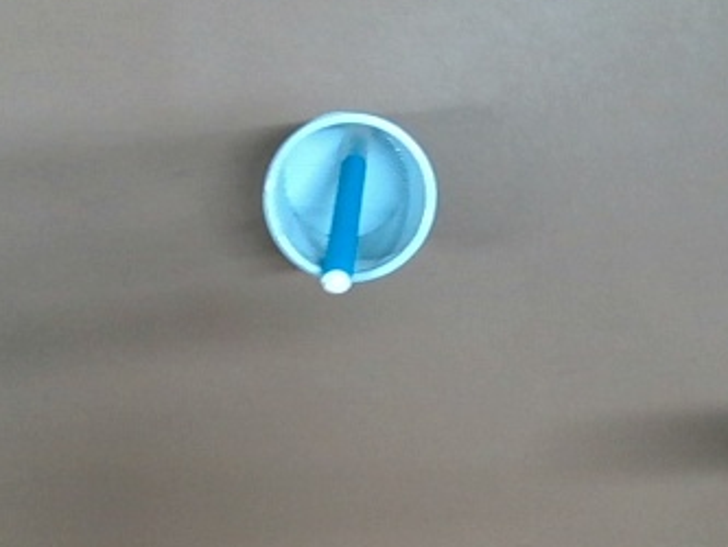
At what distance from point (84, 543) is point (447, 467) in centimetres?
26.4

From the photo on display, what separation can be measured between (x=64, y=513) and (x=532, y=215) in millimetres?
383

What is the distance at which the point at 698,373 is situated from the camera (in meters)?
0.578

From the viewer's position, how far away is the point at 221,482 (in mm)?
586

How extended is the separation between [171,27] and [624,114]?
288mm

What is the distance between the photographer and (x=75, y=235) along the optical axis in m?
0.546

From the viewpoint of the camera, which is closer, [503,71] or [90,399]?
[503,71]

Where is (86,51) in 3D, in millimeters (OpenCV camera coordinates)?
(-173, -138, 522)

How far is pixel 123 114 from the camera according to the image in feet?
1.741

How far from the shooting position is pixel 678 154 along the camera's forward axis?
21.50 inches

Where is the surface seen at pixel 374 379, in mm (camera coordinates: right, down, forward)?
(7, 72, 573)

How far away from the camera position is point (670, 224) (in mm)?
555

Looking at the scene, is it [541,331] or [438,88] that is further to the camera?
[541,331]

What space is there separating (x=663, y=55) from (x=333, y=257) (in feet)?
0.831

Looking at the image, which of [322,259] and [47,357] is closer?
[322,259]

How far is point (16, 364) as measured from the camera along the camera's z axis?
563 millimetres

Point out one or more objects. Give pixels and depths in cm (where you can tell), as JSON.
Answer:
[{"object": "blue marker", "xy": [342, 222], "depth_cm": 46.5}, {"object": "blue cup", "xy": [289, 208]}]

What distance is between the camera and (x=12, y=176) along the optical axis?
1.760 feet
